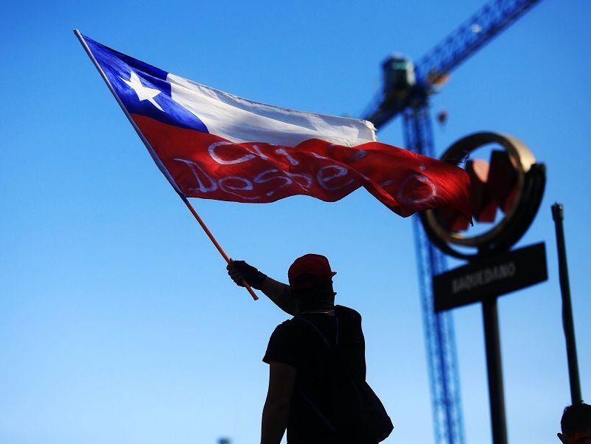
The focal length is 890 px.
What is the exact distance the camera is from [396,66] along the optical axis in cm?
6116

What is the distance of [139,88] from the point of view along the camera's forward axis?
7.28 metres

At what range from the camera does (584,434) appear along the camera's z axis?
425 centimetres

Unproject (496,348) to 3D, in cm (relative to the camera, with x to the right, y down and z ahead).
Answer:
(374, 235, 1647)

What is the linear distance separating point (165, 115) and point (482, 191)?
10990mm

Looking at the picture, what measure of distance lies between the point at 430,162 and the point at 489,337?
10.6m

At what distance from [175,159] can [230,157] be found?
448 millimetres

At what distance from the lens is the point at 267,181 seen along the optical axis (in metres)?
6.54

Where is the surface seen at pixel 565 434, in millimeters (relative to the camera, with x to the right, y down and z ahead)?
(1333, 1049, 4377)

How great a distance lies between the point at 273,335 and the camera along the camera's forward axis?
4.54m

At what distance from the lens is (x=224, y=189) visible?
6.39m

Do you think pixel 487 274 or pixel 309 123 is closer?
pixel 309 123

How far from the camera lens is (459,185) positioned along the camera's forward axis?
672cm

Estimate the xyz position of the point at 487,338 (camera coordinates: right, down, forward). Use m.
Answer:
(3.63, 2.19, 16.73)

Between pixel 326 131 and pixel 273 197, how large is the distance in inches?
46.8

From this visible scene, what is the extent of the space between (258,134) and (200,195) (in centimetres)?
114

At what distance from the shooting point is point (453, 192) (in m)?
6.64

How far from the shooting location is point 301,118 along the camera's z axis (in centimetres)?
746

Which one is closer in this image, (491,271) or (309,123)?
(309,123)

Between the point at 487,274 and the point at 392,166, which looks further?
the point at 487,274

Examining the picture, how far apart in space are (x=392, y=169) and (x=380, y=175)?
0.10 meters
